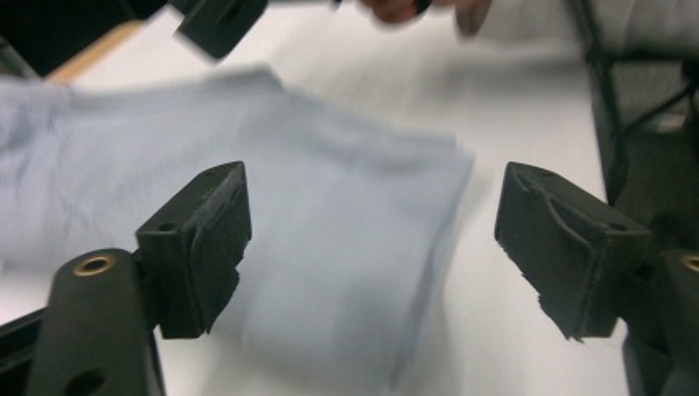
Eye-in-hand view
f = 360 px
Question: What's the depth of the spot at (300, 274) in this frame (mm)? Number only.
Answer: 193

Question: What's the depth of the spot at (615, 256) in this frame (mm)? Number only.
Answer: 70

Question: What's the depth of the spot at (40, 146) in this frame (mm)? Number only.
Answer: 316

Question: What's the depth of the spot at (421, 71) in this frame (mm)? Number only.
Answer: 299

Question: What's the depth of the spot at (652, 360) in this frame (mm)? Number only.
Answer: 62

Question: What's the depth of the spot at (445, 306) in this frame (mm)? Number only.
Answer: 170

